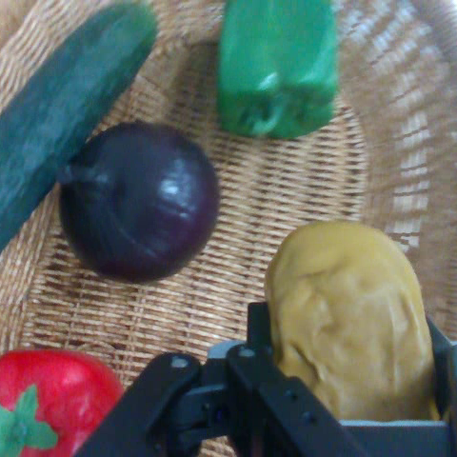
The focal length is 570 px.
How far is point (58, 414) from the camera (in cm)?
25.1
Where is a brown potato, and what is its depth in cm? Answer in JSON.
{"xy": [349, 332], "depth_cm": 14.4}
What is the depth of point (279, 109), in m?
0.31
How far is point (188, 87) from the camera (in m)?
0.35
